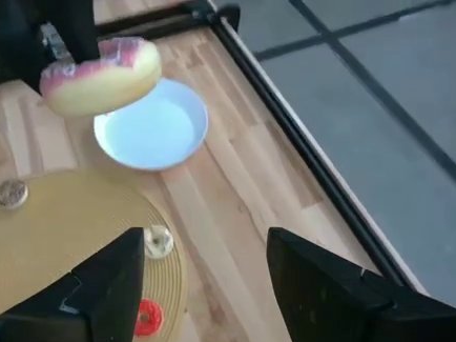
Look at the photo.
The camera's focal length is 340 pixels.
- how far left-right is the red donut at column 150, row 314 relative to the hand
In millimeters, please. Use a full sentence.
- Centering the tool tip on the red donut at column 150, row 314 calls for a sideways translation of 49 mm left.
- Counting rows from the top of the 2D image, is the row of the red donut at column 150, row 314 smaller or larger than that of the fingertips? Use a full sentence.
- The row number is larger for the red donut at column 150, row 314.
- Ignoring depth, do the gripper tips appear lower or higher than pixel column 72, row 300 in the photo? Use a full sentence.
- In the photo, the gripper tips appear higher than pixel column 72, row 300.
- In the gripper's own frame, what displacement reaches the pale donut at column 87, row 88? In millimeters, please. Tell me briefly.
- Shift 65 mm left, 40 mm up and 112 mm forward.
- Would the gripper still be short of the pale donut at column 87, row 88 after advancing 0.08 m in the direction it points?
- Yes.
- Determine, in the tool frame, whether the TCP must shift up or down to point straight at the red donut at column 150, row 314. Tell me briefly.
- Move the gripper down.
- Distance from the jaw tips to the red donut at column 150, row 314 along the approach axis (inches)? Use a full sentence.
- Counting only the direction the gripper points, the red donut at column 150, row 314 is ahead of the jaw tips by 10.2 in.
